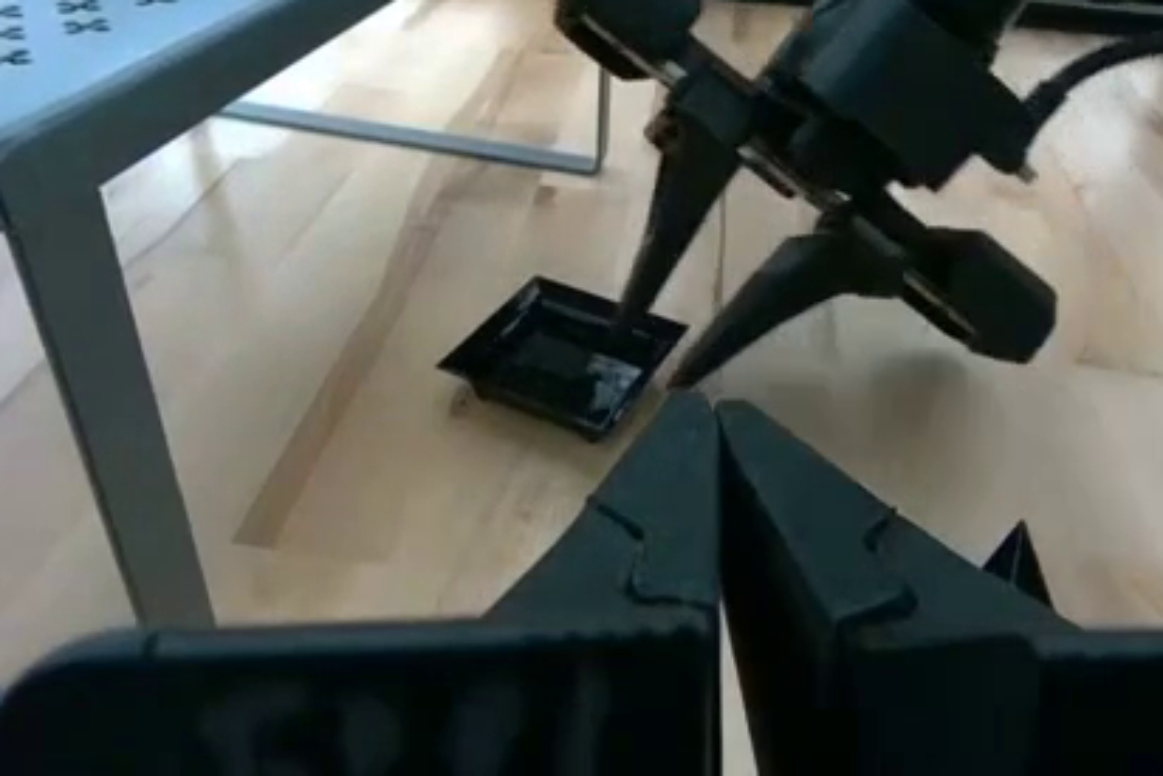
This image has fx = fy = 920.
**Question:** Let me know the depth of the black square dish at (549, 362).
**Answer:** 34.3 cm.

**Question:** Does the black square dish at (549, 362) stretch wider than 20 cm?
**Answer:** No.

